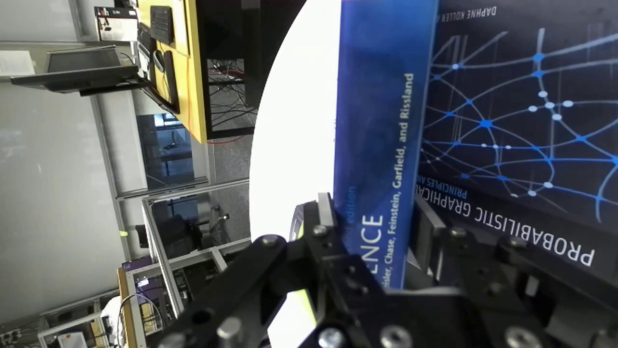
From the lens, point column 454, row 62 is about 25.3 centimeters away.
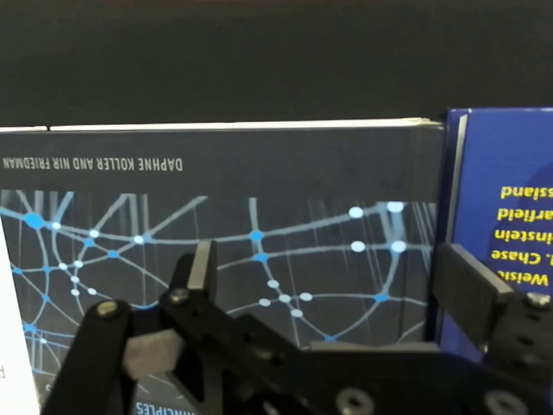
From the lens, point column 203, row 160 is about 17.0 centimeters away.
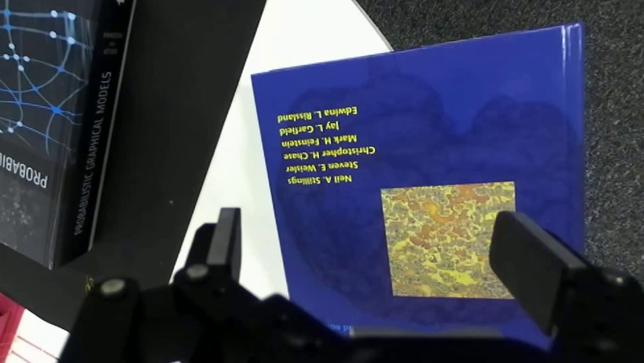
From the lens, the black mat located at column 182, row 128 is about 35.3 centimeters away.
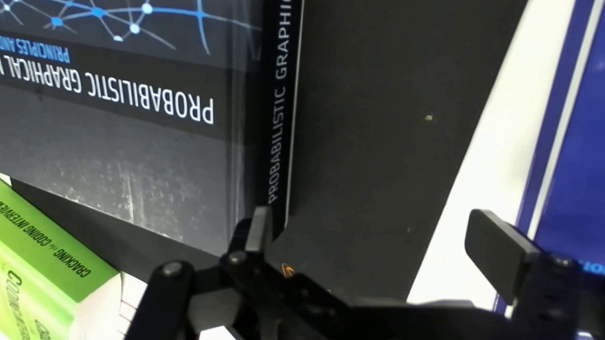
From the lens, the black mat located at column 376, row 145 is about 18.0 centimeters away.
